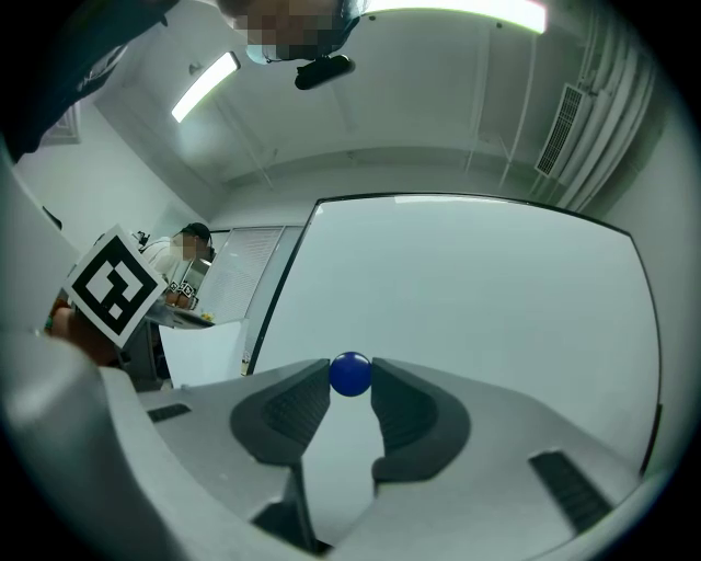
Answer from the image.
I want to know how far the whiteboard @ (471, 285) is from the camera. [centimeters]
27.3 cm.
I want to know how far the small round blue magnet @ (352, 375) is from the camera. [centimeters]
10.2 cm.
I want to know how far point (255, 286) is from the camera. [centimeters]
165.5 cm.
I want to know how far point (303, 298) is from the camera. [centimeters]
37.4 cm.
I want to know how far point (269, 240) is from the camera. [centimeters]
189.3 cm.
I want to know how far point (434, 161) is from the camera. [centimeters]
164.7 cm.
